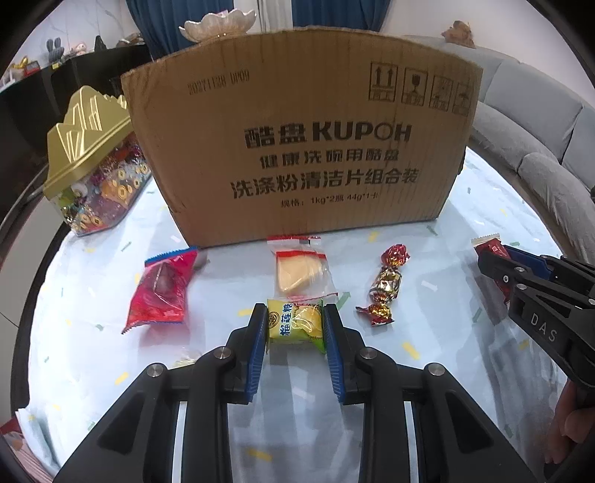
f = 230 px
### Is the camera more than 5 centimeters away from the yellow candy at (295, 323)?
Yes.

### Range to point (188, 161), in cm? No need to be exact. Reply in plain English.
The camera sees point (188, 161) at a depth of 12 centimeters.

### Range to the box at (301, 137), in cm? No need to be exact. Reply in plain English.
The camera is separated from the box at (301, 137) by 12 centimeters.

